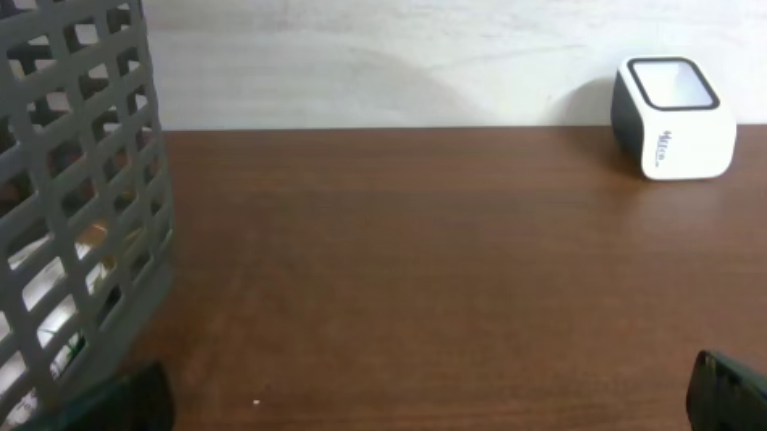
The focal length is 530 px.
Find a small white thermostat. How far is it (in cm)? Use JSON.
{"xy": [675, 126], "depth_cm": 48.4}
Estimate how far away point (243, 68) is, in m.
0.600
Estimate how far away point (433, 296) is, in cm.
36.7
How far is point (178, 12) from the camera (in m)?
0.569
